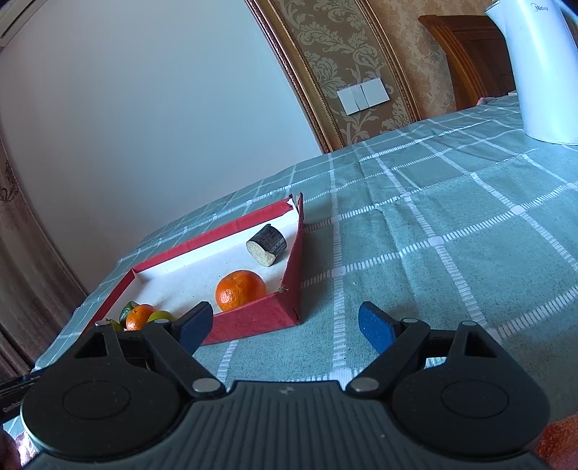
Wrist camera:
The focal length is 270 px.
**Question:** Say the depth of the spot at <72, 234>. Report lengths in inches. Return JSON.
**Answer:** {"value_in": 36.5}

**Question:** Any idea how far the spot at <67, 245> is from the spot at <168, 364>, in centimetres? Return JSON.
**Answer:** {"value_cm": 130.4}

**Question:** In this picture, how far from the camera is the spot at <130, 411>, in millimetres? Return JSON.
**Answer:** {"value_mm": 42}

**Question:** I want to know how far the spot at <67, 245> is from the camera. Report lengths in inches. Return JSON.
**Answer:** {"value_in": 36.9}

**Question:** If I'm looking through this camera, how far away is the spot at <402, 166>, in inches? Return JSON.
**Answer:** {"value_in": 14.7}

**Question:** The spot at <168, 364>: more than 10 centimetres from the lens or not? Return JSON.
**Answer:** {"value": false}

